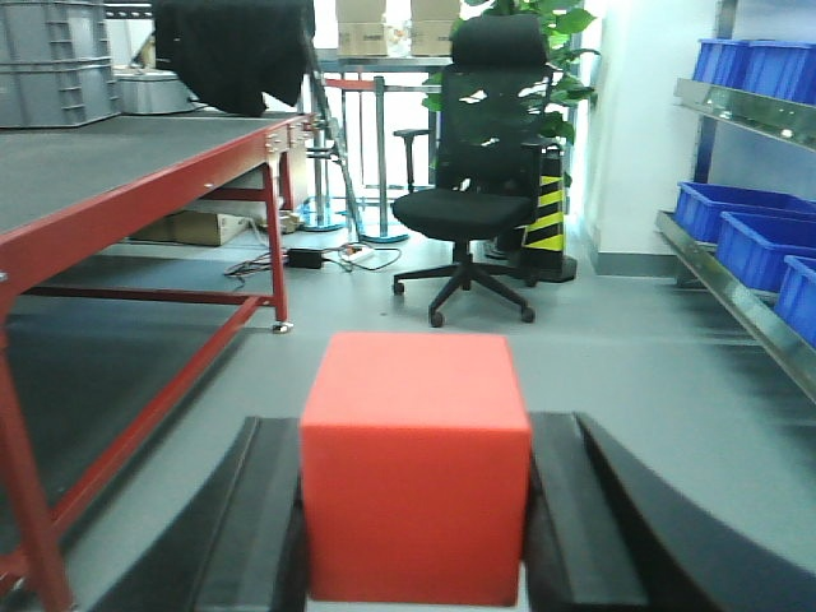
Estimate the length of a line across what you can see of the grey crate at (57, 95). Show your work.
True size ≈ 21.1 cm
Edge pixels: (56, 62), (59, 126)
Size in pixels = √((59 − 56)² + (126 − 62)²) = 64 px
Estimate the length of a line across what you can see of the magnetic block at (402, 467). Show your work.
True size ≈ 3.1 cm
Edge pixels: (303, 466), (528, 470)
Size in pixels = √((528 − 303)² + (470 − 466)²) = 225 px
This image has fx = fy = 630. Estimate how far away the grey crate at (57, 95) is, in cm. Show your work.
Depth = focal length × true size ÷ size in pixels = 630 × 21.1 ÷ 64 = 207.7 cm
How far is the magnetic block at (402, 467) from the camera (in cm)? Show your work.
Depth = focal length × true size ÷ size in pixels = 630 × 3.1 ÷ 225 = 8.7 cm
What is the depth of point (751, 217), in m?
2.061
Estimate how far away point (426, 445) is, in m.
0.085
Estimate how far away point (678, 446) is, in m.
1.730
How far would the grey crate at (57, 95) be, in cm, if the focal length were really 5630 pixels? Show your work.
Depth = focal length × true size ÷ size in pixels = 5630 × 21.1 ÷ 64 = 1856.1 cm
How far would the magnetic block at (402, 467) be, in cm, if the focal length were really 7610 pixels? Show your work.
Depth = focal length × true size ÷ size in pixels = 7610 × 3.1 ÷ 225 = 104.8 cm
